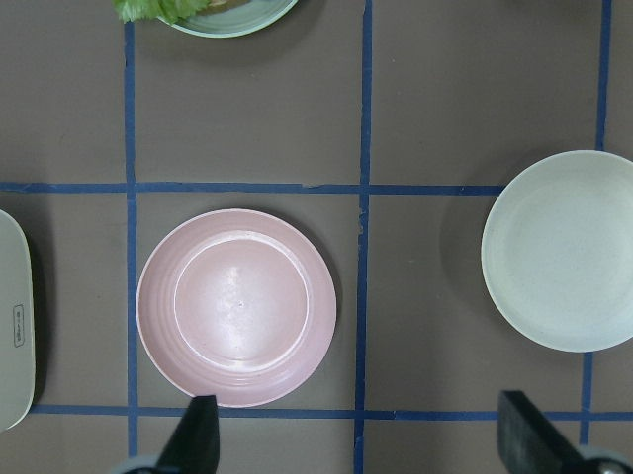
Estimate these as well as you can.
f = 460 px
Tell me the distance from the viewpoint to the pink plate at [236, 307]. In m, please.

0.486 m

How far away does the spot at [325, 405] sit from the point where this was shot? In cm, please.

49.5 cm

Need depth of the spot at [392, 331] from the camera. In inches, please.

19.3 in

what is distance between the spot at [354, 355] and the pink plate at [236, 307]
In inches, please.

5.3 in

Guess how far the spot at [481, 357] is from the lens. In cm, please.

48.9 cm

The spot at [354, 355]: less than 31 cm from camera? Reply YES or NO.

NO

